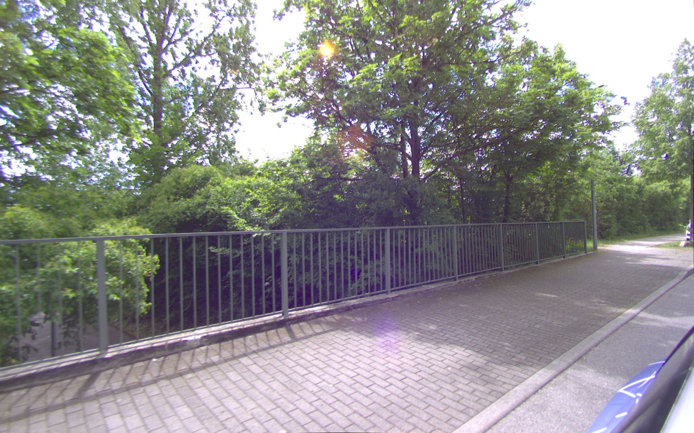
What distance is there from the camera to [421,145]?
407 inches

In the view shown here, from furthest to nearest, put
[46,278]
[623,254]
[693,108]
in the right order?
[693,108] → [623,254] → [46,278]

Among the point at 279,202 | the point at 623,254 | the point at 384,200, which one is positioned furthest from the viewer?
the point at 623,254

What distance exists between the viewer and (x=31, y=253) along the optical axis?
4.03 meters

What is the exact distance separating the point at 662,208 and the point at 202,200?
1258 inches

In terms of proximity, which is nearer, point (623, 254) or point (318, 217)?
point (318, 217)

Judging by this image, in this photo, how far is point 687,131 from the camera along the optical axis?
1524 centimetres

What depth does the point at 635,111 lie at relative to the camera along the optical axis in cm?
1683

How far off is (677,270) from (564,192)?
17.2 ft

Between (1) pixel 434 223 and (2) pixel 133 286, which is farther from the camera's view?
(2) pixel 133 286

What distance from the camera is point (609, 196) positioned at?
1777 cm

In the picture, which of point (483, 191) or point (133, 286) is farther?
point (133, 286)

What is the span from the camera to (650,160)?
1738 cm

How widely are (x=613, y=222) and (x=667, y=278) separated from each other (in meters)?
16.2

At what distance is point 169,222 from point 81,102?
613cm

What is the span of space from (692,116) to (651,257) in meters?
8.13

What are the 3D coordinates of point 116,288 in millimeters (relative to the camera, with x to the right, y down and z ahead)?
(-10720, 3508, 17071)

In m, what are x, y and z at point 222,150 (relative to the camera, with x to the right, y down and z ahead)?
(-6.36, -3.18, 19.10)

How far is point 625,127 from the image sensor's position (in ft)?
31.7

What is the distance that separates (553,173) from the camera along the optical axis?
13.2m

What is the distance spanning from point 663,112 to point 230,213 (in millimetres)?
18536

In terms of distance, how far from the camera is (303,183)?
9.77 metres

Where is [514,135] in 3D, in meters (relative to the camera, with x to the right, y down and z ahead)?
(4.45, -1.92, 9.30)
